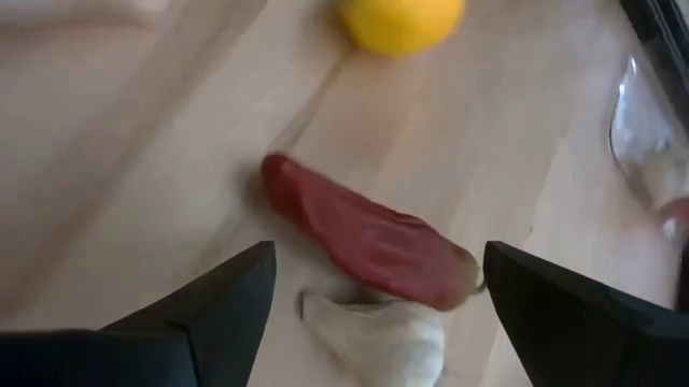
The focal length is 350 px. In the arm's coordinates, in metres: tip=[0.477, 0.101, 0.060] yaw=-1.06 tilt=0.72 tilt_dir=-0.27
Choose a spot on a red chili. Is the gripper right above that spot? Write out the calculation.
Red chili: at (366, 242)
Going straight down, the gripper lands at: (328, 250)
Error right in the picture ≈ 0.017 m
Error up in the picture ≈ 0.003 m
Picture right, in the arm's axes = (cos(yaw), sin(yaw)) = (cos(-1.06), sin(-1.06)) = (0.489, -0.872)
Picture up, in the arm's axes = (-sin(yaw), cos(yaw)) = (0.872, 0.489)
Move = error right · picture right + error up · picture up = 0.017 · (0.489, -0.872) + 0.003 · (0.872, 0.489) = (0.011, -0.013) m
New position = tip + move = (0.477, 0.101) + (0.011, -0.013) = (0.488, 0.088) m
Length of the move = √(0.011² + (-0.013)²) = 0.017 m
Lined up (within 0.02 m)? 0.017 < 0.02, so yes
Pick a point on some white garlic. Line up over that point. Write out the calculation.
White garlic: at (376, 333)
Going straight down, the gripper lands at: (328, 250)
Error right in the picture ≈ 0.022 m
Error up in the picture ≈ -0.036 m
Picture right, in the arm's axes = (cos(yaw), sin(yaw)) = (cos(-1.06), sin(-1.06)) = (0.489, -0.872)
Picture up, in the arm's axes = (-sin(yaw), cos(yaw)) = (0.872, 0.489)
Move = error right · picture right + error up · picture up = 0.022 · (0.489, -0.872) + (-0.036) · (0.872, 0.489) = (-0.021, -0.037) m
New position = tip + move = (0.477, 0.101) + (-0.021, -0.037) = (0.456, 0.064) m
Length of the move = √((-0.021)² + (-0.037)²) = 0.043 m
Lined up before the move (within 0.02 m)? 0.043 ≥ 0.02, so no
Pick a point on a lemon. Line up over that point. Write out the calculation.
Lemon: at (401, 16)
Going straight down, the gripper lands at: (328, 250)
Error right in the picture ≈ 0.027 m
Error up in the picture ≈ 0.101 m
Picture right, in the arm's axes = (cos(yaw), sin(yaw)) = (cos(-1.06), sin(-1.06)) = (0.489, -0.872)
Picture up, in the arm's axes = (-sin(yaw), cos(yaw)) = (0.872, 0.489)
Move = error right · picture right + error up · picture up = 0.027 · (0.489, -0.872) + 0.101 · (0.872, 0.489) = (0.101, 0.026) m
New position = tip + move = (0.477, 0.101) + (0.101, 0.026) = (0.578, 0.127) m
Length of the move = √(0.101² + 0.026²) = 0.104 m
Lined up before the move (within 0.02 m)? 0.104 ≥ 0.02, so no
